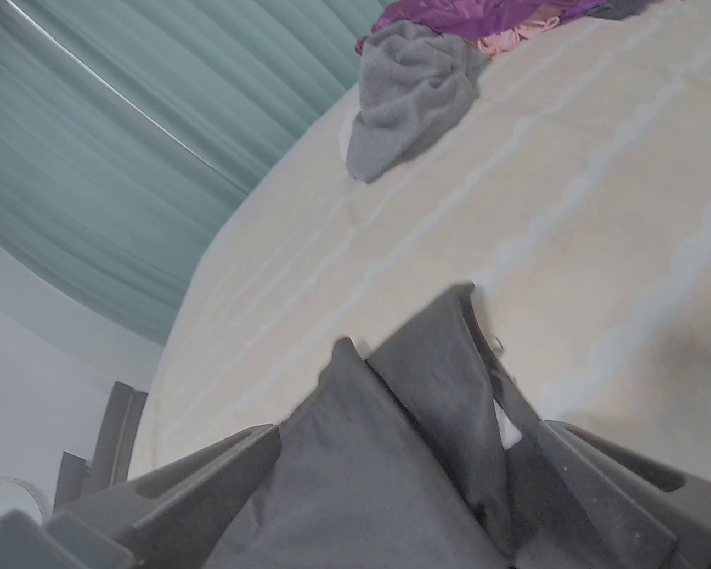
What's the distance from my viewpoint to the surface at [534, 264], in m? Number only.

0.133

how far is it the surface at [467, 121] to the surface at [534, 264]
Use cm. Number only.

19.8

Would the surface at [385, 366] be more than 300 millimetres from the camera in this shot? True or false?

False.

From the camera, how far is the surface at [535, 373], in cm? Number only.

10.8

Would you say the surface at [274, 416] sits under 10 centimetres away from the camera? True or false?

False.

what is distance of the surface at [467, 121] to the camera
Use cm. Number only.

25.2

